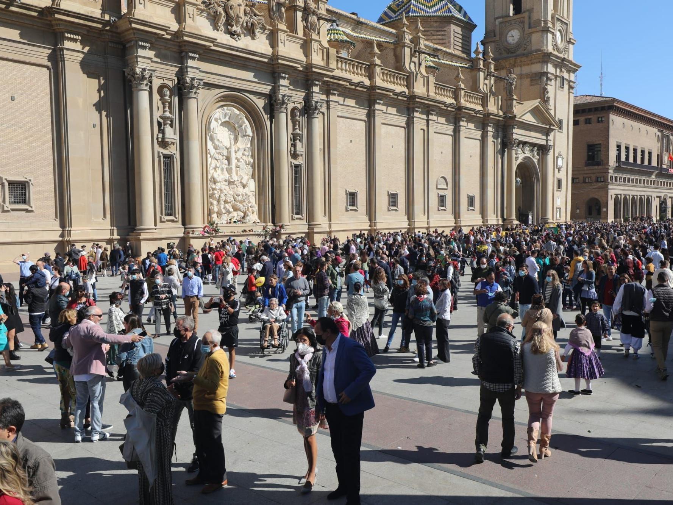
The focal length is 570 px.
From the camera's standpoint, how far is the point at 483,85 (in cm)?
4666

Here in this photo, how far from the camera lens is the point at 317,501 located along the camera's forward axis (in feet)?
19.1

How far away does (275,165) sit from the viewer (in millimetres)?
31155

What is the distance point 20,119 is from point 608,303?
22.0 m

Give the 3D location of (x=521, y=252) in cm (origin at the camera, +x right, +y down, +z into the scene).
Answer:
(719, -2, 2193)

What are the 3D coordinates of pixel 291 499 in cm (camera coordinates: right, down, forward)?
(-46, 254, 586)

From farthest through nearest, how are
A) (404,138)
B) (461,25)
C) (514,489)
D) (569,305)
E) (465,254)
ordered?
(461,25), (404,138), (465,254), (569,305), (514,489)

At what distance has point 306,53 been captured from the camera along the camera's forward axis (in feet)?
105

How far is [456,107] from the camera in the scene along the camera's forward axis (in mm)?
42662

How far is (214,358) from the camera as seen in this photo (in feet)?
19.9

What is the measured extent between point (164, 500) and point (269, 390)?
4.13 m

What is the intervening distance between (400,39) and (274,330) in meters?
32.4

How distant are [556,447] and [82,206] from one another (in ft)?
72.9

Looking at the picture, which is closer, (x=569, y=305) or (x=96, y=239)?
(x=569, y=305)

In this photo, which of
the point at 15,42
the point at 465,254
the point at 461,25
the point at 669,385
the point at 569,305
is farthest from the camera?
the point at 461,25

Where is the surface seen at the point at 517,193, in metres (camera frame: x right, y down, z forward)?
(17.36, -5.70, 54.15)

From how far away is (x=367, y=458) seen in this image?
682 cm

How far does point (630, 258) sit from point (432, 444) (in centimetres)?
940

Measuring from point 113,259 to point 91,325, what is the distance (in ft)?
59.3

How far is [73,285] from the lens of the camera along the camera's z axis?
15.9m

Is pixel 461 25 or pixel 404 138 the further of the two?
pixel 461 25

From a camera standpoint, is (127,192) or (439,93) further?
(439,93)

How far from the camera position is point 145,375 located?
5.50 m
